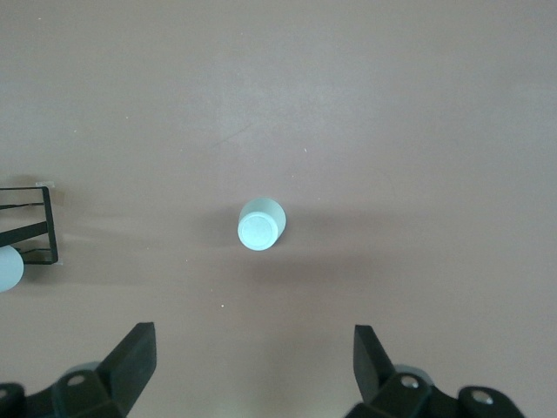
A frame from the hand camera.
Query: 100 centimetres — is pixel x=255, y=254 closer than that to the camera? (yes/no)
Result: yes
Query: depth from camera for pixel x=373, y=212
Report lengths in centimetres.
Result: approx. 54.7 centimetres
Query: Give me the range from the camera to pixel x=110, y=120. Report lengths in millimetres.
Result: approx. 534 millimetres
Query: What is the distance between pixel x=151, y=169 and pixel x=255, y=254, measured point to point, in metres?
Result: approx. 0.219 metres
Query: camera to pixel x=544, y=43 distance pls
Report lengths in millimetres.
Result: approx. 496 millimetres
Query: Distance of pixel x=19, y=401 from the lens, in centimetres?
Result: approx. 10.1 centimetres
